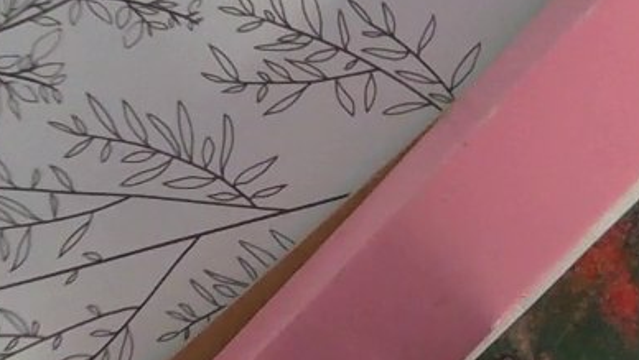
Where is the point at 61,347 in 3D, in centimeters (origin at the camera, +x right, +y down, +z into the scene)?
(-4.5, 3.0, 12.1)

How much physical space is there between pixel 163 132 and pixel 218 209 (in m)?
0.016

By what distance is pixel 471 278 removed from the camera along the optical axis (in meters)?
0.110

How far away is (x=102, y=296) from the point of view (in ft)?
0.398

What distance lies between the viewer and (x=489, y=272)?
4.34 inches

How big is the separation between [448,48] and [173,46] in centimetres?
4.6

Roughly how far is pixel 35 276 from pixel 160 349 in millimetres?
25

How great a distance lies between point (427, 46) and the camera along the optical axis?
124mm

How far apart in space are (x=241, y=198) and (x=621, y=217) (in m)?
0.062

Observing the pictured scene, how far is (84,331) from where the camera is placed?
12.1 centimetres

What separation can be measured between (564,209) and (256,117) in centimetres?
4.9

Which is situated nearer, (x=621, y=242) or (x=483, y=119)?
(x=483, y=119)

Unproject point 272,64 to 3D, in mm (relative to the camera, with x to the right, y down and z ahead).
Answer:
(-8, -20, 122)

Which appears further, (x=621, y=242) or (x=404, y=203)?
(x=621, y=242)

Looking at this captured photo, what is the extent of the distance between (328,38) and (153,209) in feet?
0.137

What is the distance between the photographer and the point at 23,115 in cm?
11.8

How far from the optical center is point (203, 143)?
12.1 cm

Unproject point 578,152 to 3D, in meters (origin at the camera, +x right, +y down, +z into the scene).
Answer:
(0.036, -0.004, 0.109)

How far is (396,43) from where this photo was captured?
0.406ft

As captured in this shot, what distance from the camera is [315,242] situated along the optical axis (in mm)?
124
